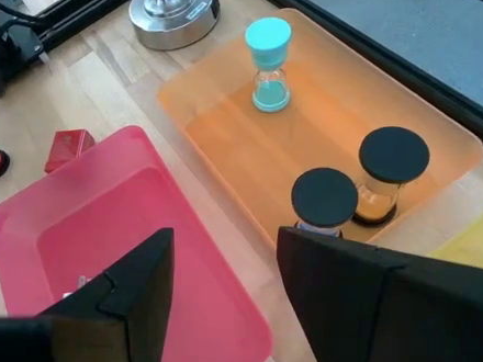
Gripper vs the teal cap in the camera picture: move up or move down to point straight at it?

up

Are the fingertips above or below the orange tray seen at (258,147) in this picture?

below

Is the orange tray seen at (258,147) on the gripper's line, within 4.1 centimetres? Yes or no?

no

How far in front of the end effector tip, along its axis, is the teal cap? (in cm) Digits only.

27.9

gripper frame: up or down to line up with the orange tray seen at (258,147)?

down

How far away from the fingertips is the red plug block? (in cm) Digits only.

37.2

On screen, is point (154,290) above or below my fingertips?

below

